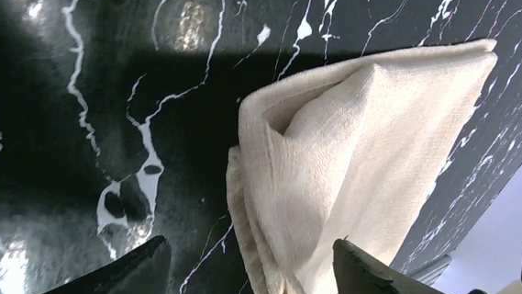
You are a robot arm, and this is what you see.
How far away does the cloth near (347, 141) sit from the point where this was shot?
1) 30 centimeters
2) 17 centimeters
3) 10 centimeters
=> 2
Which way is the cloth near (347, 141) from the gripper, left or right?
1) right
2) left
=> 1
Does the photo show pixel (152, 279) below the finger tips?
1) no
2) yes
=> 2
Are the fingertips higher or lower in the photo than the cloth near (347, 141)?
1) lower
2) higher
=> 1
